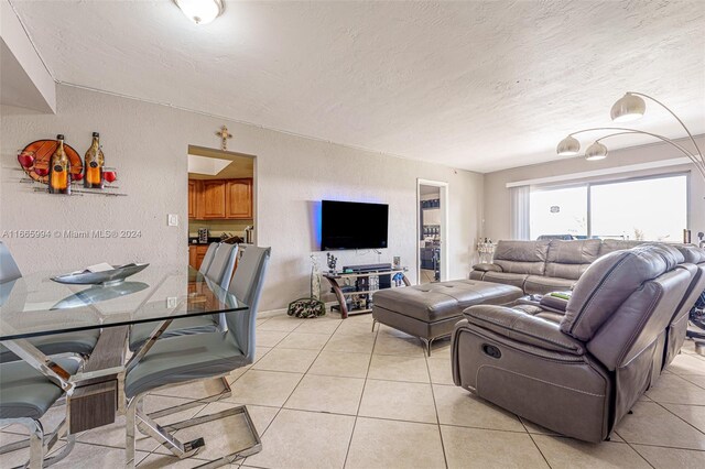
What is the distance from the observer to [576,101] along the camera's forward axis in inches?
118

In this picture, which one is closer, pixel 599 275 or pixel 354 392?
pixel 599 275

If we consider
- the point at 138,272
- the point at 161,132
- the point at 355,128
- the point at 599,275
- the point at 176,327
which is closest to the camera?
the point at 599,275

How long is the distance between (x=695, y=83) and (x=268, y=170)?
4.33 meters

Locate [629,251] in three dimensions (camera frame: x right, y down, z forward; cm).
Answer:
(129, 8, 135)

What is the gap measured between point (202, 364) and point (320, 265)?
9.54 ft

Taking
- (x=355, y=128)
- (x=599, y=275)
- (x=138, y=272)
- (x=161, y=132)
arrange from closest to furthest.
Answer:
(x=599, y=275)
(x=138, y=272)
(x=161, y=132)
(x=355, y=128)

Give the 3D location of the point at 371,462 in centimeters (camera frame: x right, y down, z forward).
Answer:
(9, 106, 136)

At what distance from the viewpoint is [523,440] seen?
1.49 m

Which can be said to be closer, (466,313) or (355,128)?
(466,313)

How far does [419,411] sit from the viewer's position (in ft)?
5.73

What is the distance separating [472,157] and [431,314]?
12.1 ft

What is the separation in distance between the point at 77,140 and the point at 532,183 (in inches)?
265

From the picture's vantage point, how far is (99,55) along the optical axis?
2209 mm

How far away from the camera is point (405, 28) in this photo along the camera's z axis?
1930 millimetres

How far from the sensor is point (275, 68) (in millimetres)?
2396

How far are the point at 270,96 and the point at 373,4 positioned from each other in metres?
1.47

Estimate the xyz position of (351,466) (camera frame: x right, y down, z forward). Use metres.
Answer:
(0.00, 1.06, 1.34)

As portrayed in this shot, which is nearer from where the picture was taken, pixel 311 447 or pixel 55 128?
pixel 311 447

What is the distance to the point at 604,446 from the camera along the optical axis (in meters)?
1.45

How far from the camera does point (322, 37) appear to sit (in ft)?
6.66

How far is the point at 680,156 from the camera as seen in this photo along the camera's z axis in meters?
4.08

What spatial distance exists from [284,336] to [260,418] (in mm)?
1364
